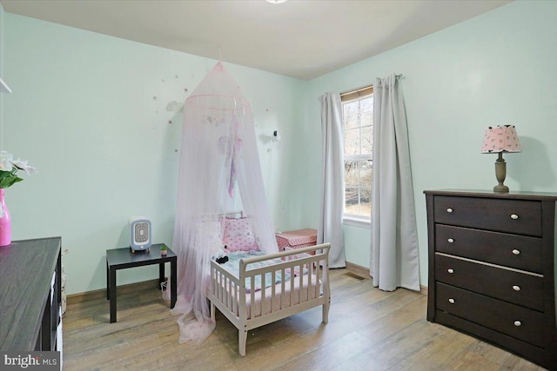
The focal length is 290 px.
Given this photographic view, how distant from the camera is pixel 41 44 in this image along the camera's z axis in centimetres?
260

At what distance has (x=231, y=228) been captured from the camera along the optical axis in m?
3.04

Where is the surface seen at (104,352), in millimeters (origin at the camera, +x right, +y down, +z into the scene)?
(-1214, 1162, 2012)

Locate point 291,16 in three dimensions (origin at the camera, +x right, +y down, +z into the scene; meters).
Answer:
(0.11, -1.48, 2.53)

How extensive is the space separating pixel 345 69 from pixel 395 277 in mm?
2609

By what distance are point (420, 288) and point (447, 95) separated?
1.95 metres

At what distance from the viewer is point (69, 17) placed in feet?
8.37

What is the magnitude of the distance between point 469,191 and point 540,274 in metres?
0.68

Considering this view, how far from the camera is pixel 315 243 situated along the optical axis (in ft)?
12.7

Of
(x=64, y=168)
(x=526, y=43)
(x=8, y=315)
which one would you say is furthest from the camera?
(x=64, y=168)

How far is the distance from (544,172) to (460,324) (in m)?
1.34

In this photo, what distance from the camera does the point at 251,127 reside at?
9.32 ft

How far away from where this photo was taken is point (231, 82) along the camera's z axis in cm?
287

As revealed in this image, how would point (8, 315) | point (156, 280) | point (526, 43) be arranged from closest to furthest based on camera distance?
point (8, 315), point (526, 43), point (156, 280)

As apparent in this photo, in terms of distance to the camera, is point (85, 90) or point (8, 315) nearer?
point (8, 315)

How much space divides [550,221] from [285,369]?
1.91m

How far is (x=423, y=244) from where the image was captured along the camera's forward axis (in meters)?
3.00

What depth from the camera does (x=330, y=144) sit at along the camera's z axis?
3.80 meters

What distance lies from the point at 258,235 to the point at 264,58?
2.11 m

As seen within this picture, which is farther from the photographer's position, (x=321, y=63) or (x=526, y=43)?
(x=321, y=63)

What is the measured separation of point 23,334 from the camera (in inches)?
29.5

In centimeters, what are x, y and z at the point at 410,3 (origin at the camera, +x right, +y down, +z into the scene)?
(107, -148, 234)
